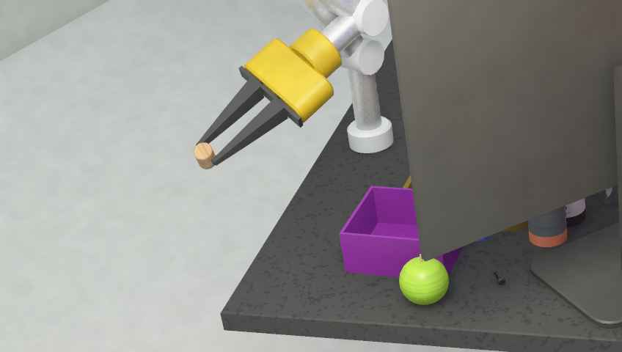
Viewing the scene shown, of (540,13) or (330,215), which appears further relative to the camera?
(330,215)

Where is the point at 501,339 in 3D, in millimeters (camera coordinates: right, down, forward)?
(222, 191, 1417)

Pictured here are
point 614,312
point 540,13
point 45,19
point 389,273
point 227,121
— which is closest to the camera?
point 540,13

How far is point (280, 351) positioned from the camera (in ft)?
9.778

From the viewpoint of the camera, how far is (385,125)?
184.1cm

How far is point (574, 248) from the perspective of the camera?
1.520 metres

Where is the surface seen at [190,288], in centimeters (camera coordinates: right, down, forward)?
(-32.7, 30.5, 328.9)

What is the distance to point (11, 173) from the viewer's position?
13.362 ft

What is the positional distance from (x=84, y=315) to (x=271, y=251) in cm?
172.3

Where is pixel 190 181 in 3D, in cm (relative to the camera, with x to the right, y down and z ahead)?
(-38.0, 1.7, 382.5)

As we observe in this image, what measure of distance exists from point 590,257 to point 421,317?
0.743 feet

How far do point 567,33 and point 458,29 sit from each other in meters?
0.137

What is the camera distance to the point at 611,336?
1.374m

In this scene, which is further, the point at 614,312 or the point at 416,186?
the point at 614,312

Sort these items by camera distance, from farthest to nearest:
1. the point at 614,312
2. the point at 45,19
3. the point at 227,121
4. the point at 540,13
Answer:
the point at 45,19, the point at 227,121, the point at 614,312, the point at 540,13

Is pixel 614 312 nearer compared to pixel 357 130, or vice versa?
pixel 614 312

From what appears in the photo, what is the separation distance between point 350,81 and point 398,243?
369 mm

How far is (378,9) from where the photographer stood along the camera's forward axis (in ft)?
5.570

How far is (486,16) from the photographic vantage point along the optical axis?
1238 mm

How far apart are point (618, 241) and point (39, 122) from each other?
10.520 ft

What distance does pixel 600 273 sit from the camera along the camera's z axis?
4.805ft

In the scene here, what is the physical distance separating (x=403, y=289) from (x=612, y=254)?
0.867 feet

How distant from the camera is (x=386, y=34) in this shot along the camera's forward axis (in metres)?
4.608
